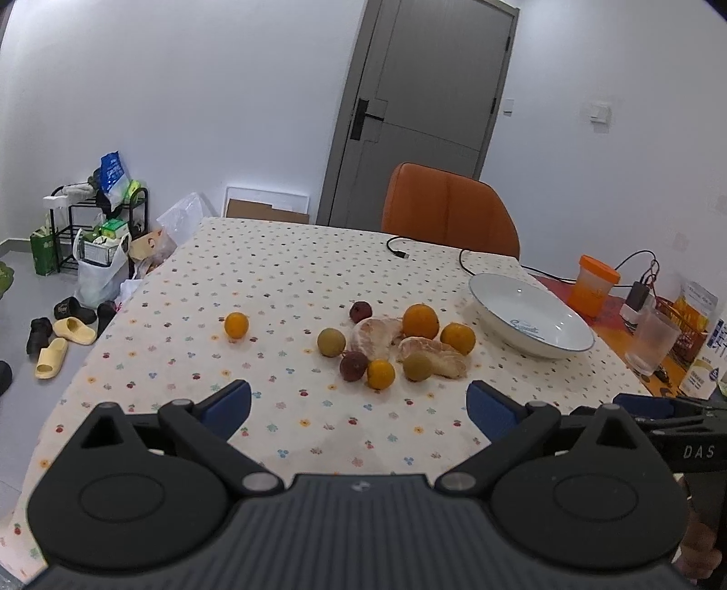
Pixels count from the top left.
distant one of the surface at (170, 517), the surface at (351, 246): The surface at (351, 246)
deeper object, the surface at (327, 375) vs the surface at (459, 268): The surface at (459, 268)
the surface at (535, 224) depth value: 1394 mm
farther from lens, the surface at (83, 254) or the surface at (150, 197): The surface at (150, 197)
